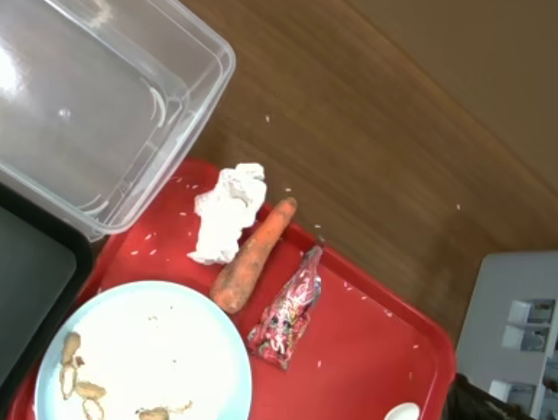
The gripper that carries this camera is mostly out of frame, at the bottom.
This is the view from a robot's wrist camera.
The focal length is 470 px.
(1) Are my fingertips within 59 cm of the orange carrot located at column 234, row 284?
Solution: yes
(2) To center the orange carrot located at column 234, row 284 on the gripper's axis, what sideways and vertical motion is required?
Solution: 1.5 cm to the right, 14.9 cm down
